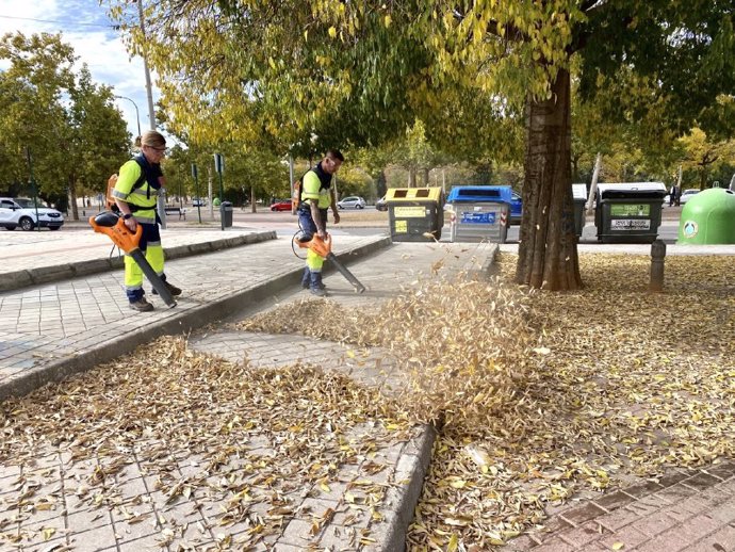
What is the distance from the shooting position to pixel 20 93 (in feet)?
95.9

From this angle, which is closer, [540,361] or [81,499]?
[81,499]

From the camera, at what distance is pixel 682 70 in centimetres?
683

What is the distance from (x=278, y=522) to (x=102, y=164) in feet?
112

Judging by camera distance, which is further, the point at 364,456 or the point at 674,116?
the point at 674,116

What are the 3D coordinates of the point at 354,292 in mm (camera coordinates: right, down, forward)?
(-169, 209, 6887)

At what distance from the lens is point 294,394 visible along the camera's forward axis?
3496 mm

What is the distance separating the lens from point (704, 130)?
7309 mm

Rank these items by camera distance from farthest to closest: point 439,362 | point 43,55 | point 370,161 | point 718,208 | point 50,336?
point 370,161 → point 43,55 → point 718,208 → point 50,336 → point 439,362

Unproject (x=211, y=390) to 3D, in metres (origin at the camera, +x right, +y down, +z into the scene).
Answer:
(-1.02, 0.75, 3.56)

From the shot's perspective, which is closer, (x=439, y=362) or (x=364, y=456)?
(x=364, y=456)

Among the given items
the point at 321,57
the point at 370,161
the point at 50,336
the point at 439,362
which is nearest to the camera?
the point at 439,362

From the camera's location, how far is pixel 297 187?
6.95 metres

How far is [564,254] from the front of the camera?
6.95m

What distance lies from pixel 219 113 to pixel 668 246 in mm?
10313

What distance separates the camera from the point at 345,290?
23.2 ft

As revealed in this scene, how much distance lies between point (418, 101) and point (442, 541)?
5.48m

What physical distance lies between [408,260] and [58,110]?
29297mm

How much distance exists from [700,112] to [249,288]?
20.6 ft

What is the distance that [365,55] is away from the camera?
221 inches

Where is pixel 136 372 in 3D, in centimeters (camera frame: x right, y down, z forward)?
(-164, 68, 386)

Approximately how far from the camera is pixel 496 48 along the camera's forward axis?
14.6 feet

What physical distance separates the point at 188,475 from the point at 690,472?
101 inches
